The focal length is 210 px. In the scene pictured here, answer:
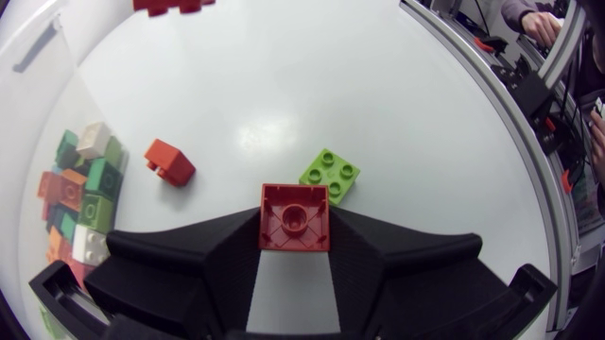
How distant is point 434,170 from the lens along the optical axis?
0.162 metres

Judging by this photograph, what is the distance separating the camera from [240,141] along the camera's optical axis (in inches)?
7.19

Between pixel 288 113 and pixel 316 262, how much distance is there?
13.0cm

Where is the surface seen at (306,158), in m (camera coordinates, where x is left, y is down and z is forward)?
(-0.011, 0.003, 0.172)

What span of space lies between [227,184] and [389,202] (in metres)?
0.128

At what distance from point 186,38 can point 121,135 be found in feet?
0.676

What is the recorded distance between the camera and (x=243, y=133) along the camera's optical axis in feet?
0.612

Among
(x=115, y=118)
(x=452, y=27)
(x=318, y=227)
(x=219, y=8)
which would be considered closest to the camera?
(x=318, y=227)

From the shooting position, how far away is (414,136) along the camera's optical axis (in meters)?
0.181

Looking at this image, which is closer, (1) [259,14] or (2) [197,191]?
(2) [197,191]

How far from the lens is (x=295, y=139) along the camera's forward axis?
18.2 cm

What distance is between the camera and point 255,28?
0.955 feet

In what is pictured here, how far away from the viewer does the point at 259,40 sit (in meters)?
0.271

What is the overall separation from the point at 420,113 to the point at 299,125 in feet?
0.427

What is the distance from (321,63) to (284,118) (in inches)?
3.75

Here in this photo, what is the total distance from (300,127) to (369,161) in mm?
67

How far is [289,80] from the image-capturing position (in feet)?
0.724

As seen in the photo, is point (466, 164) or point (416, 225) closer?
point (416, 225)

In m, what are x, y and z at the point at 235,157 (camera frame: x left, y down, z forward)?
(0.048, 0.003, 0.175)

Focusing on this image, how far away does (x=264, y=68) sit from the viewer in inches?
9.23

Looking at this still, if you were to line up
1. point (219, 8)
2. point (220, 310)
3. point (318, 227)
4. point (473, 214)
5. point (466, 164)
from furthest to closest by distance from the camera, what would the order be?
point (219, 8) > point (466, 164) > point (473, 214) > point (318, 227) > point (220, 310)

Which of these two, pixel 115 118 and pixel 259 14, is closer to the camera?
pixel 115 118

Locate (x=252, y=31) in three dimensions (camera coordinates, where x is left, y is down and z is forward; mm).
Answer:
(63, -188, 287)
